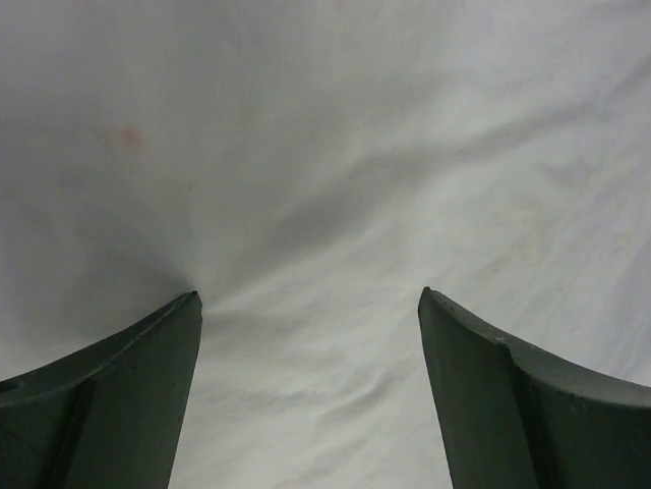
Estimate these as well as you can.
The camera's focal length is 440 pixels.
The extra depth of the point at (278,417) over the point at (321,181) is 4.4 cm.
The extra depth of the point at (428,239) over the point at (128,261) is 6.0 cm.
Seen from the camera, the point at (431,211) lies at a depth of 18.6 cm.
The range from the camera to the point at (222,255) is 14.7 cm.
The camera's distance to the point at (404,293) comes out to 20.1 cm.
